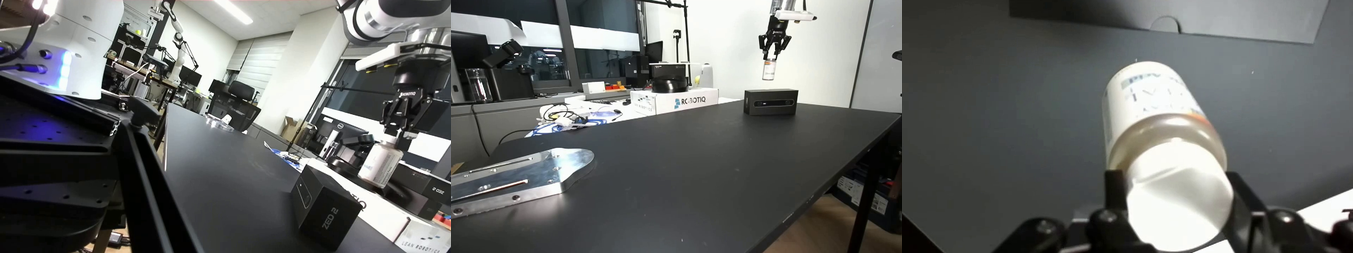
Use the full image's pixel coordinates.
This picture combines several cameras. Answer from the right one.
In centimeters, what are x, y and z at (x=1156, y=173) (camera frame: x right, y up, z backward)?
(1.1, -1.7, -14.9)

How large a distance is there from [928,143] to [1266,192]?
0.37 m

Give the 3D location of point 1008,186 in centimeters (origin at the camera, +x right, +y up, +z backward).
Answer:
(-13.1, -6.5, -44.0)

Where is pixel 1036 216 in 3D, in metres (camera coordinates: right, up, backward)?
(-0.104, -0.104, -0.464)

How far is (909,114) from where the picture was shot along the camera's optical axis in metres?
0.39

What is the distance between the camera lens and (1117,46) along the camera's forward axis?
379 millimetres

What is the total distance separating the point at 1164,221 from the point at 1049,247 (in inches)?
2.38

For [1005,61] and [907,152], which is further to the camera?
[907,152]

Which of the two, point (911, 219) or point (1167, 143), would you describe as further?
point (911, 219)

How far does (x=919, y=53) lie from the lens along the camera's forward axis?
0.36 m

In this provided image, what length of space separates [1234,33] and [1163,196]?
16.5 centimetres

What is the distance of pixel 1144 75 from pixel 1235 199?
8.7 centimetres

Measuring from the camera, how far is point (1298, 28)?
0.932 ft

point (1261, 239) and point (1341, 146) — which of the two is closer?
point (1261, 239)

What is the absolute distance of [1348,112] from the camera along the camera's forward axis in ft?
1.45

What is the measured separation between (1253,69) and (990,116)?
0.846 feet

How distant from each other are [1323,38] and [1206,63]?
0.11m

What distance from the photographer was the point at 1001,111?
15.61 inches

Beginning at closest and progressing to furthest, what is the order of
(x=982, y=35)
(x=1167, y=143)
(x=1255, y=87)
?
1. (x=1167, y=143)
2. (x=982, y=35)
3. (x=1255, y=87)

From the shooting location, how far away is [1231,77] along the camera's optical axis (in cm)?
40.8

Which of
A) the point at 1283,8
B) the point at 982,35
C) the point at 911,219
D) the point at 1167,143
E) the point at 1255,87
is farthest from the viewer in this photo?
the point at 911,219

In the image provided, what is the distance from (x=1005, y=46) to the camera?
36.7 centimetres

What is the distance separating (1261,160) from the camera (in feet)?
1.51
